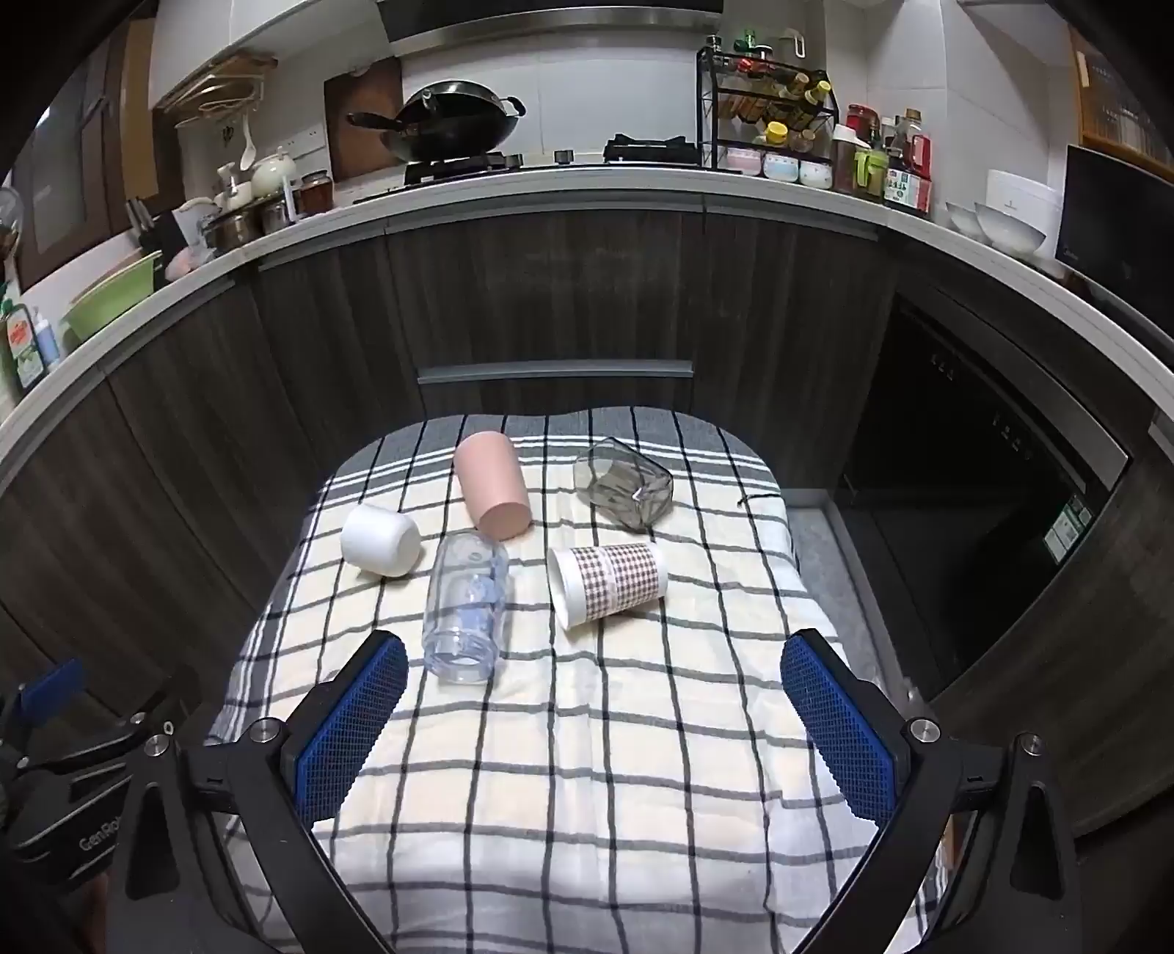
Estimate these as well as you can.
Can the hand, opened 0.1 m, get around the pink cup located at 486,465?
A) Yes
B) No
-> A) Yes
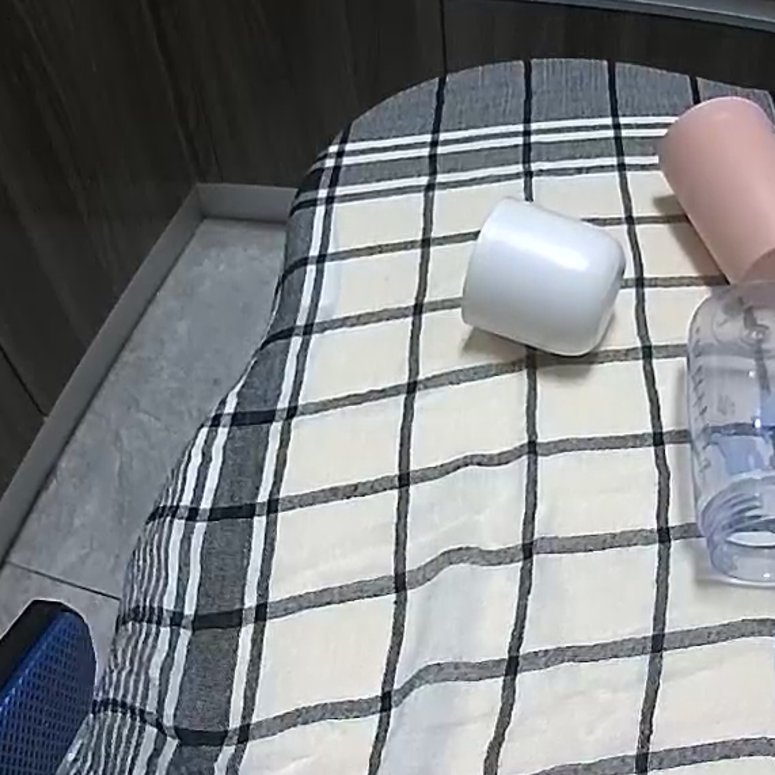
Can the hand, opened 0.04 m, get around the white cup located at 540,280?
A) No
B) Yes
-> A) No
